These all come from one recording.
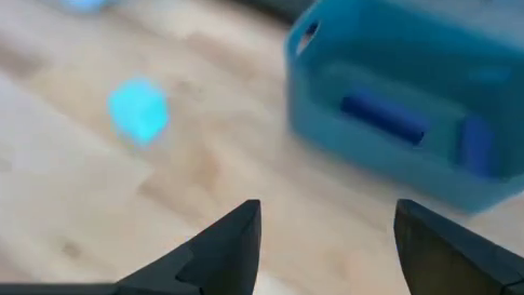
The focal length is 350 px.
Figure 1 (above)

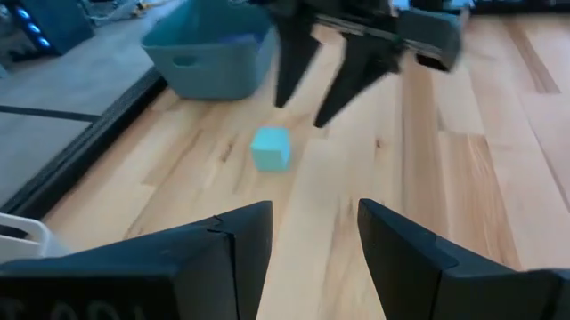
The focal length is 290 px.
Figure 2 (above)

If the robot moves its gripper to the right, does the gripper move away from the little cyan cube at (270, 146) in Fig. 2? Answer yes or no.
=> yes
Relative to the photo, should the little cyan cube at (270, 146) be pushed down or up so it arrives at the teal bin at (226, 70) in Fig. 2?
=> up
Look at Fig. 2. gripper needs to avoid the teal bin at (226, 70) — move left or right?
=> right
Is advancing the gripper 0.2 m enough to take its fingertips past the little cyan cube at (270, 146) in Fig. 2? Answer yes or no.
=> yes
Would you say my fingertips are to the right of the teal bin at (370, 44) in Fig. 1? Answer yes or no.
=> no
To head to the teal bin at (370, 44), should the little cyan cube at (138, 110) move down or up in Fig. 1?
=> up
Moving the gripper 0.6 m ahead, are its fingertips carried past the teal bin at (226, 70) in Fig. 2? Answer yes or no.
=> yes
